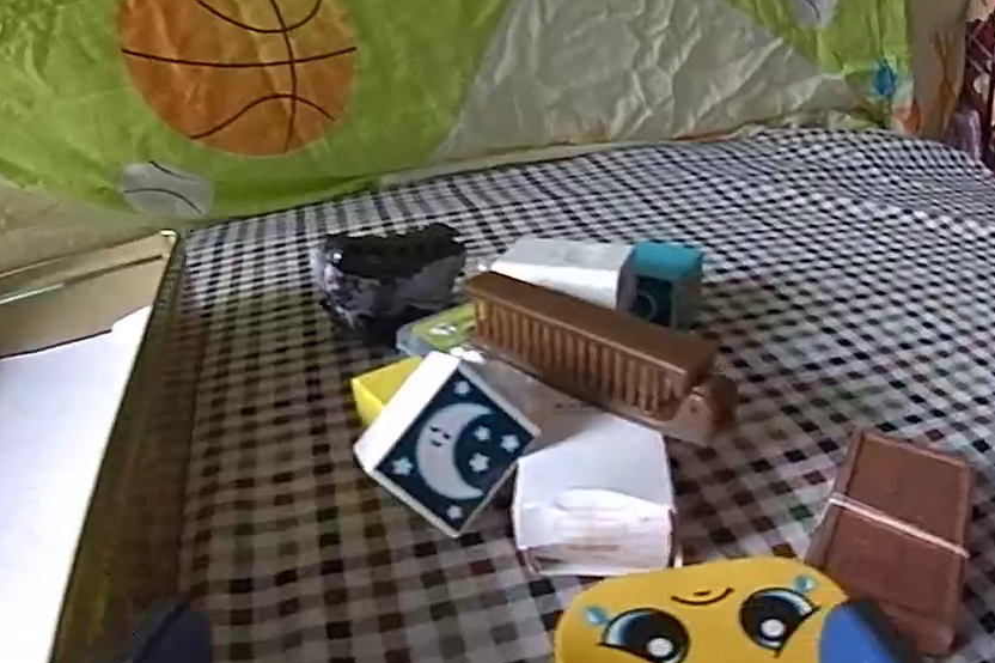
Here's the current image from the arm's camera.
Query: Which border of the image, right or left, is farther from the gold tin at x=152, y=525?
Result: Right
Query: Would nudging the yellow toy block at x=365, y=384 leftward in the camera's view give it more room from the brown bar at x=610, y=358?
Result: Yes
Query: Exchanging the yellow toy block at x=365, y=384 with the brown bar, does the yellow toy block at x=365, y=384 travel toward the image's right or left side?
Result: Right
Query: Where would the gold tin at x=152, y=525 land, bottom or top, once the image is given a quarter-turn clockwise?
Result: Top
